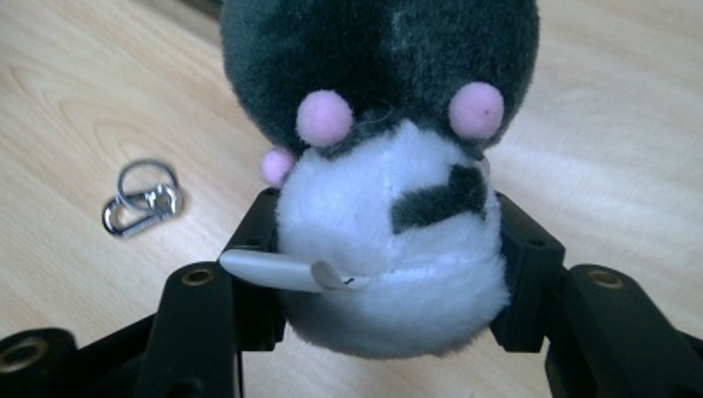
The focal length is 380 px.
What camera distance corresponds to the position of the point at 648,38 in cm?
19.4

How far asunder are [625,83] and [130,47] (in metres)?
0.28

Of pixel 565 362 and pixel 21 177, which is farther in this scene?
pixel 21 177

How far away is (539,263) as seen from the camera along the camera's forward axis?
7.3cm

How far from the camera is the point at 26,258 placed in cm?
21.9

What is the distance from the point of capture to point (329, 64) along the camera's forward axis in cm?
6.5

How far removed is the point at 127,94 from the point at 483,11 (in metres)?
0.23

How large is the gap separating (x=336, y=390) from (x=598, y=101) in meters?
0.20

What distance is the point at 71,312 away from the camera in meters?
0.21

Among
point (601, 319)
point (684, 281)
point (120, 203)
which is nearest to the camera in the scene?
point (601, 319)

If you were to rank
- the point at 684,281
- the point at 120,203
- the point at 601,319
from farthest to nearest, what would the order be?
the point at 120,203 > the point at 684,281 > the point at 601,319

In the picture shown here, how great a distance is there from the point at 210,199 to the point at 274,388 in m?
0.11

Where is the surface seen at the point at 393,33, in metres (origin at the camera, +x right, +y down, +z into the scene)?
(0.007, -0.027, 0.062)

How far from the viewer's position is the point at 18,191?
225mm

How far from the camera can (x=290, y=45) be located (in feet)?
0.21

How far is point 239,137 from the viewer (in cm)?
21.3

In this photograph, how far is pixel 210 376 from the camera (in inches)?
1.89

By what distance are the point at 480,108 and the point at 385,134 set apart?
0.65 inches

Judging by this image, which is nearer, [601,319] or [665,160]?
[601,319]

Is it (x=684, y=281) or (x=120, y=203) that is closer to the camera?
(x=684, y=281)

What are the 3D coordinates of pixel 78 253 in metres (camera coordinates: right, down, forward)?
(-0.159, 0.032, 0.215)

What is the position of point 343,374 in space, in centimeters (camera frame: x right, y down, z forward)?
(-0.4, 8.9, 18.9)
